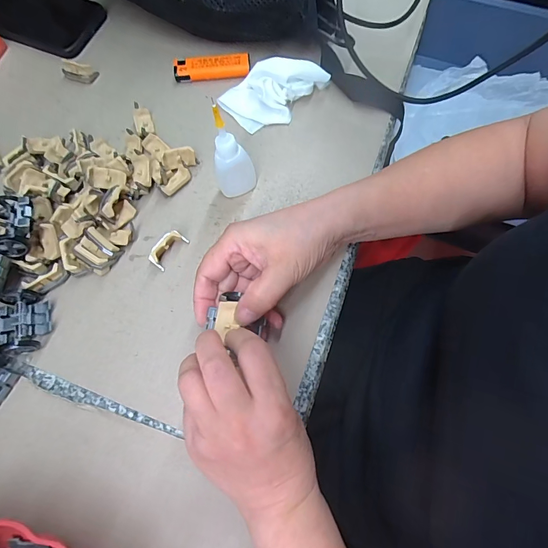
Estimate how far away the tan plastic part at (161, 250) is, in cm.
31.4
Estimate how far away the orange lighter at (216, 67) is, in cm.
38.2
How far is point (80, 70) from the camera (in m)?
0.379
